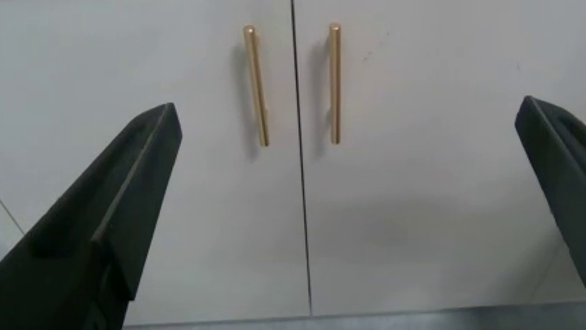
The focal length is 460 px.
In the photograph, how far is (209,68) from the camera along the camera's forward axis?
0.418 metres

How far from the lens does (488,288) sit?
72.8 cm

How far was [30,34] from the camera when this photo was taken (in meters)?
0.394

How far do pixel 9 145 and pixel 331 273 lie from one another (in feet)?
1.432

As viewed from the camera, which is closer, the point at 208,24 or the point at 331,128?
the point at 208,24

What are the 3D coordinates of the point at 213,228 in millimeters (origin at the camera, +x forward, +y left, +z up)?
(589, 100, -79)

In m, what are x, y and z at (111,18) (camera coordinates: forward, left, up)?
(0.383, 0.153, 0.123)

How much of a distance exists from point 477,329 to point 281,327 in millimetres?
368

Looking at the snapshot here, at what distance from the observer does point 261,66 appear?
0.418 metres

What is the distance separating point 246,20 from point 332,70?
88 mm

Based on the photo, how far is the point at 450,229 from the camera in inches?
24.00

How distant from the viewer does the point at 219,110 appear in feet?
1.487

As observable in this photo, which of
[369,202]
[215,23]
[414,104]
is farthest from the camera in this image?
[369,202]

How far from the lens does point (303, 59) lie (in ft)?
1.353

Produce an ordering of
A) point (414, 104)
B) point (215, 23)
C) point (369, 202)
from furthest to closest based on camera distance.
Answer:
point (369, 202)
point (414, 104)
point (215, 23)

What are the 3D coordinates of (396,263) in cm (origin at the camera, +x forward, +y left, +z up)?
(66.3, -14.9, -14.1)

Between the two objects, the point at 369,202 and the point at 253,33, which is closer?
the point at 253,33

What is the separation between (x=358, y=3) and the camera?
374 mm

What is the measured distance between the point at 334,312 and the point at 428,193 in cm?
31.0

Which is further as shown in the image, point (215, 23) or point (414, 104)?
point (414, 104)

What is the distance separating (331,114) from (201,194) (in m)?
0.193

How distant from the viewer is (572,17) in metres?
0.388

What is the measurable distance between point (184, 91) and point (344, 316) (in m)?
0.604
